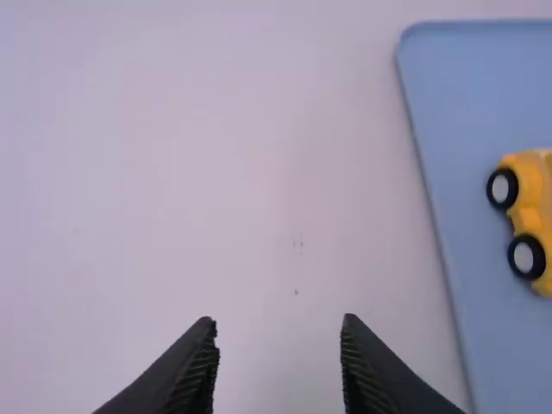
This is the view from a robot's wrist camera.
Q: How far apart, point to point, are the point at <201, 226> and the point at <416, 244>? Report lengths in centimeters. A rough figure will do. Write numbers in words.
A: Fifteen centimetres
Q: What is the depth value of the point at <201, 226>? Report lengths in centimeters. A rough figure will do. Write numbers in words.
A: Twenty-four centimetres
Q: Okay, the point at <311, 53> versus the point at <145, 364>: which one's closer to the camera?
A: The point at <145, 364>
